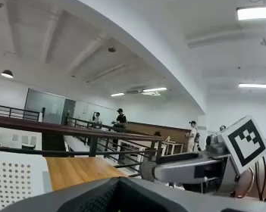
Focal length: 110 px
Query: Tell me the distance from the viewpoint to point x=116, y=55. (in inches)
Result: Depth: 154.8 in.
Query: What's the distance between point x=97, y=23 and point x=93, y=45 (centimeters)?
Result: About 286.9 cm.
